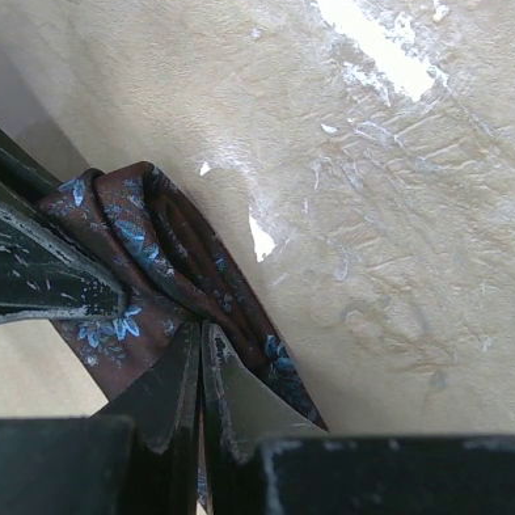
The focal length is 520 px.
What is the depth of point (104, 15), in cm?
17.1
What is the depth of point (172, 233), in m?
0.14
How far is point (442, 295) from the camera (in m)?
0.14
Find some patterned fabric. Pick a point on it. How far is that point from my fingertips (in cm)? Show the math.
Where the fingertips would meet: pixel (200, 333), depth ≈ 14.9 cm
Patterned fabric: pixel (126, 214), depth ≈ 13.3 cm
Forward = object depth - fingertip depth = 13.3 - 14.9 = -1.6 cm
Right of the fingertips ≈ -1.9 cm
Down from the fingertips ≈ -3.3 cm
Straight-line distance = sqrt(forward^2 + right^2 + down^2) = sqrt((-1.6)^2 + (-1.9)^2 + (-3.3)^2) = 4.1 cm
